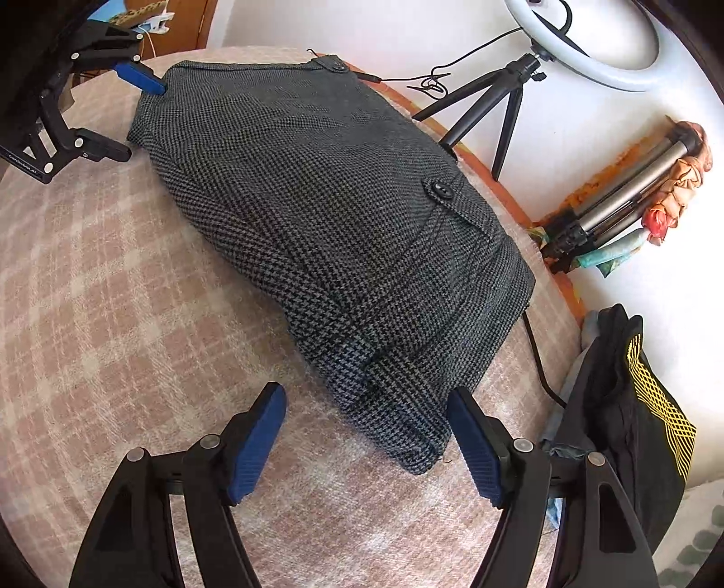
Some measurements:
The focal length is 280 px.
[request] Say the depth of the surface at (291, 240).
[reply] The surface at (291, 240) sits about 4.1 in away.
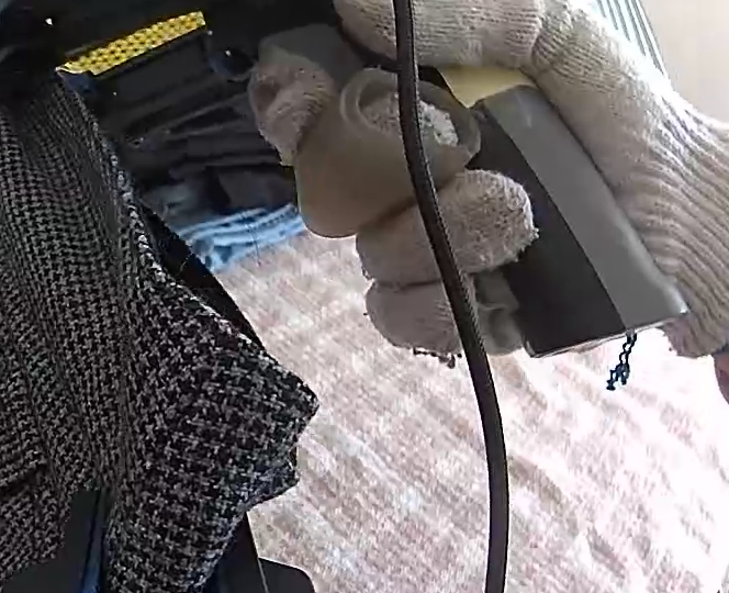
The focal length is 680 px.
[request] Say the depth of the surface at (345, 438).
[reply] The surface at (345, 438) sits about 12.9 in away.
